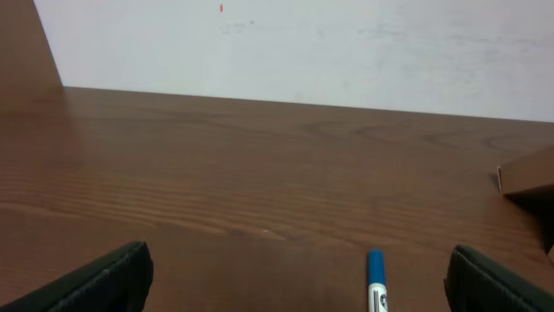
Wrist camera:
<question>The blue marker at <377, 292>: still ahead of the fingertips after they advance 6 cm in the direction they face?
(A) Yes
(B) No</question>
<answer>(A)</answer>
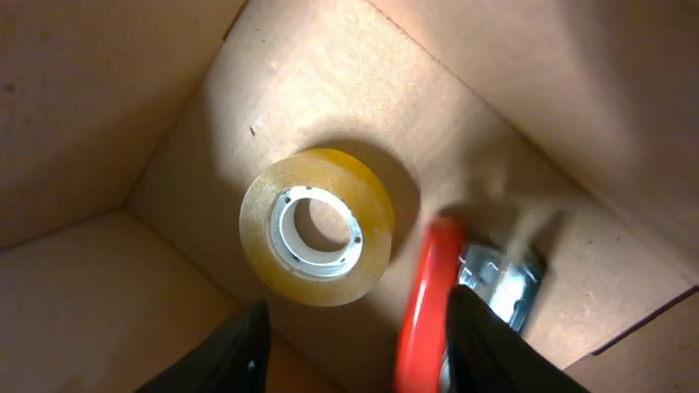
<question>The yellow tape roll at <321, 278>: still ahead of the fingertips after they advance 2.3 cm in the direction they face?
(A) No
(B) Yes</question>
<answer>(B)</answer>
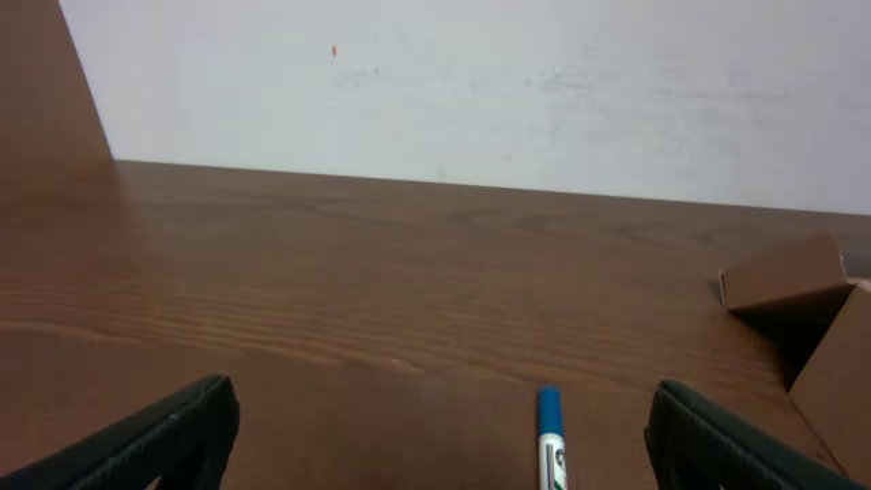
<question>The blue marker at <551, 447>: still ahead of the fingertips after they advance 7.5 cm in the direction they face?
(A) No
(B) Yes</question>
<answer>(B)</answer>
